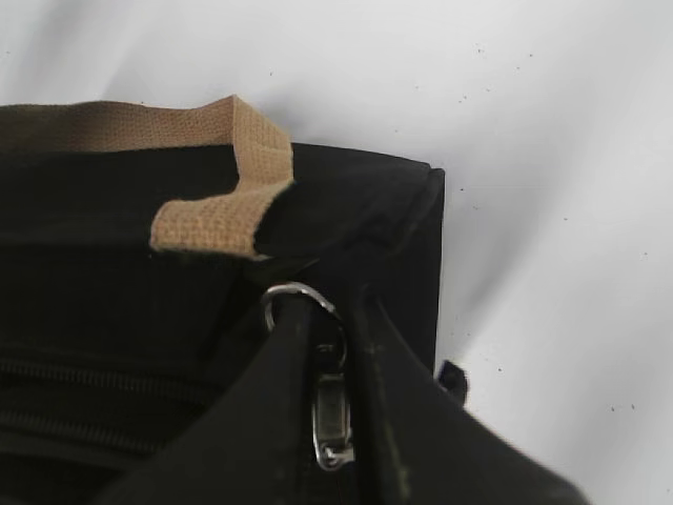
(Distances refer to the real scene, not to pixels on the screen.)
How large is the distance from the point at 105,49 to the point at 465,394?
315mm

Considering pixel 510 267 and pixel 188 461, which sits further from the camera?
pixel 510 267

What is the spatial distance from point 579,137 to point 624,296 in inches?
3.54

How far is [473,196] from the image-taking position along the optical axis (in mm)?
298

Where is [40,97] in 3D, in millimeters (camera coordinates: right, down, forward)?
(-204, -93, 356)

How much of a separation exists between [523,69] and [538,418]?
0.20 metres

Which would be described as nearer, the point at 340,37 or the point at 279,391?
the point at 279,391

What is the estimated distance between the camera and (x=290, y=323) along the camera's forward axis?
0.10m

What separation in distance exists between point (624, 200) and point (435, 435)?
258mm

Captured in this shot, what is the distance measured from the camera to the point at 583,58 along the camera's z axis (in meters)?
0.28

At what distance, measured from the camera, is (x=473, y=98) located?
0.29m

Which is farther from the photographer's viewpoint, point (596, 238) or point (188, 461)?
point (596, 238)

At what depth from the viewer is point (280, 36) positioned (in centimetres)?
31.8

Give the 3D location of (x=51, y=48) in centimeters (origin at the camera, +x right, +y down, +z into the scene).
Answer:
(-19.5, -12.4, 35.2)

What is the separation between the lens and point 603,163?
0.926 feet

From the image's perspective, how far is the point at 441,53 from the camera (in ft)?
0.98

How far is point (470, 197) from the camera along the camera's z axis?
298 mm
